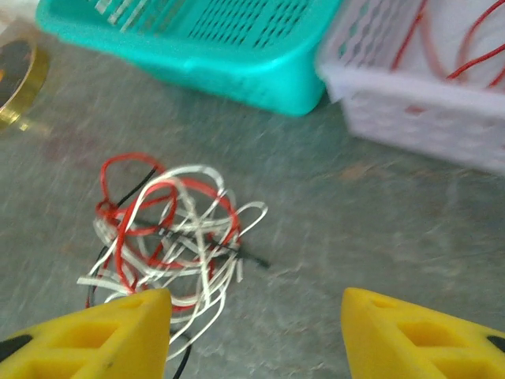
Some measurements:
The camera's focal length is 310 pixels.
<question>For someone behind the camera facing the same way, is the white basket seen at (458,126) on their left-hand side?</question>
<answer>no</answer>
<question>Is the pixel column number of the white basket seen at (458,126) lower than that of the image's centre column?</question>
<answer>no</answer>
